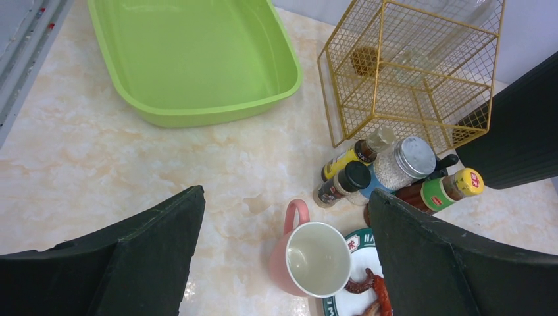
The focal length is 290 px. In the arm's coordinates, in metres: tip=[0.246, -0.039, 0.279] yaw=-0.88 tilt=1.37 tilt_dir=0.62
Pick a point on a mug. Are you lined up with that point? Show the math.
Mug: at (310, 255)
Going straight down, the gripper lands at: (215, 262)
Error right in the picture ≈ 0.122 m
Error up in the picture ≈ 0.012 m
Picture right, in the arm's axes = (cos(yaw), sin(yaw)) = (cos(-0.88), sin(-0.88)) = (0.637, -0.771)
Picture up, in the arm's axes = (-sin(yaw), cos(yaw)) = (0.771, 0.637)
Move = error right · picture right + error up · picture up = 0.122 · (0.637, -0.771) + 0.012 · (0.771, 0.637) = (0.087, -0.086) m
Target = tip + move = (0.246, -0.039) + (0.087, -0.086) = (0.333, -0.125) m
Length of the move = √(0.087² + (-0.086)²) = 0.122 m
Lined up (within 0.02 m)? 0.122 ≥ 0.02, so no
